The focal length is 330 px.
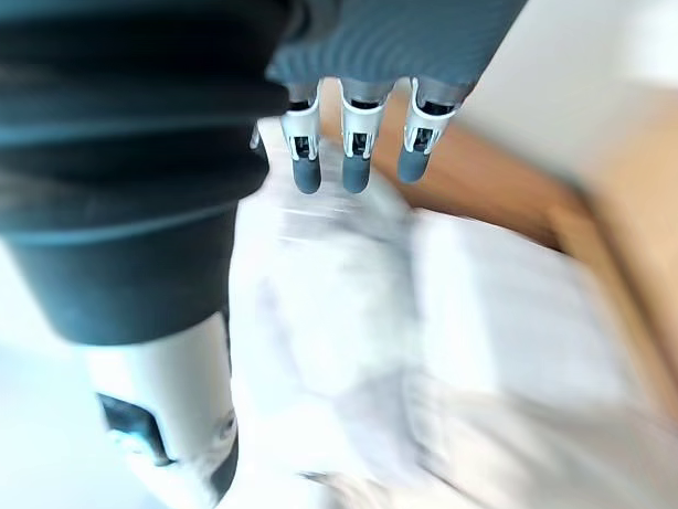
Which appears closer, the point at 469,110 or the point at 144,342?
the point at 144,342

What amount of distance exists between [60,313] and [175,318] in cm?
1.8

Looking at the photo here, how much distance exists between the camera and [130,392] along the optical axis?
0.209 feet

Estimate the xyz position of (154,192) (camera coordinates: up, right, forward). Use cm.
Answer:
(0.9, -2.8, 5.0)

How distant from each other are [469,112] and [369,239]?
0.973 feet

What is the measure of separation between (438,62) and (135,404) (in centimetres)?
9.5

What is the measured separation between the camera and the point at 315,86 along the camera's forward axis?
115 millimetres

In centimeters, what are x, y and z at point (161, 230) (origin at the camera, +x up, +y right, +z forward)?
(0.4, -2.9, 5.4)

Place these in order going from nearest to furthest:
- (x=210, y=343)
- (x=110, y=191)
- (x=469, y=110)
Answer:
(x=110, y=191), (x=210, y=343), (x=469, y=110)

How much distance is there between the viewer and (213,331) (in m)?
0.070

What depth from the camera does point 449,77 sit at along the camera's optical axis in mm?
79

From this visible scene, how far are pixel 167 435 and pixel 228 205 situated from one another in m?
0.052

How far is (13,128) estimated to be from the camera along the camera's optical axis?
40 millimetres

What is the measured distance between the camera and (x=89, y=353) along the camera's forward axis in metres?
0.061

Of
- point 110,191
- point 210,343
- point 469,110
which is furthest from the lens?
point 469,110

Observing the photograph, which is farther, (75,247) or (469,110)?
(469,110)

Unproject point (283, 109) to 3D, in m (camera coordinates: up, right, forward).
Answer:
(0.025, -0.010, 0.060)

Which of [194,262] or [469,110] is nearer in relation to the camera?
[194,262]

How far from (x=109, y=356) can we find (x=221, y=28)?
0.058m

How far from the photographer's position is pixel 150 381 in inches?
2.51

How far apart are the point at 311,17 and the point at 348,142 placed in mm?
116

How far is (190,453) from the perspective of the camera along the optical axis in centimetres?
7.4

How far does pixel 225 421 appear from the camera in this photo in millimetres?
79
